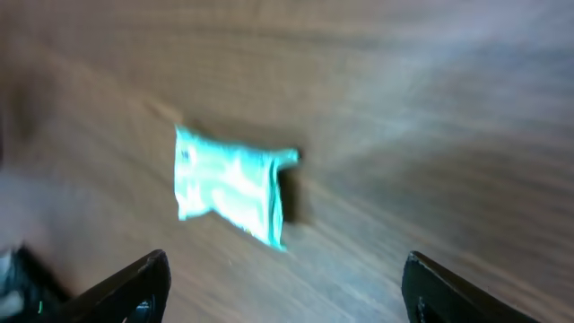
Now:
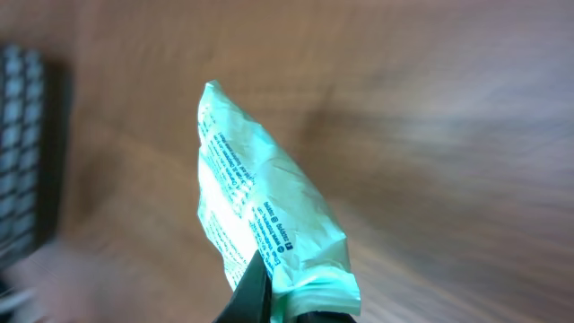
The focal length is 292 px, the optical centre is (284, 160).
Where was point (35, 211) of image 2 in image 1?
out of view
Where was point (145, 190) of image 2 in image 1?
[84, 111]
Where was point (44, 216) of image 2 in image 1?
out of view
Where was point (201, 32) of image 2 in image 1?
out of view
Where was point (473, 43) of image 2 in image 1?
out of view
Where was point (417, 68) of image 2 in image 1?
out of view
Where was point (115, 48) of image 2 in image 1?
out of view
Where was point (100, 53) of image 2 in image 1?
out of view
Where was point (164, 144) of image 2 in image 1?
[98, 61]
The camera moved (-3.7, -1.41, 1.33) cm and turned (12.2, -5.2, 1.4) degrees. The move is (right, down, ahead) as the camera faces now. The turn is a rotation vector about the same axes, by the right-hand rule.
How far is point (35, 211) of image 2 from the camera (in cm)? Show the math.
Match in image 1: out of view, so can't triangulate
Depth by eye ≈ 47.1 cm
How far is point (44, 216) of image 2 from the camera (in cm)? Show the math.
Match in image 1: out of view, so can't triangulate
Depth by eye ≈ 48.4 cm
